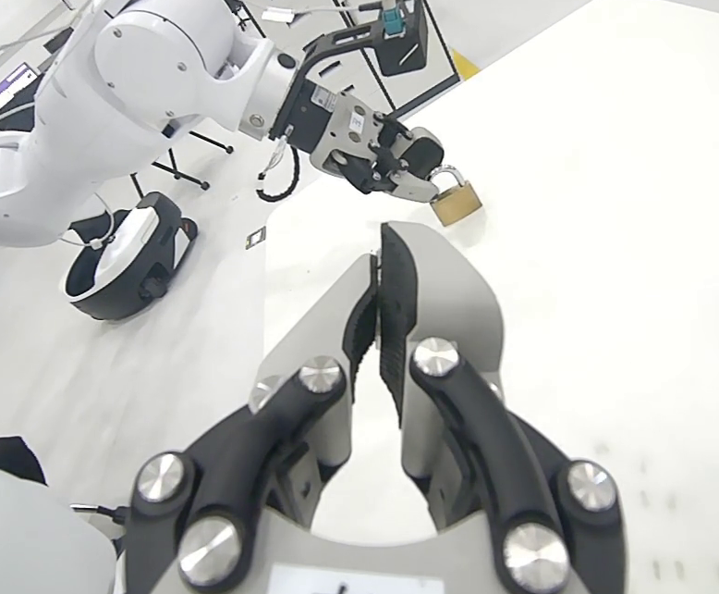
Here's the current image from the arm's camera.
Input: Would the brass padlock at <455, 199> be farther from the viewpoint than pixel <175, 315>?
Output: No.
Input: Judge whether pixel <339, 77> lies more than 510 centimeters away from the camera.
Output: No.
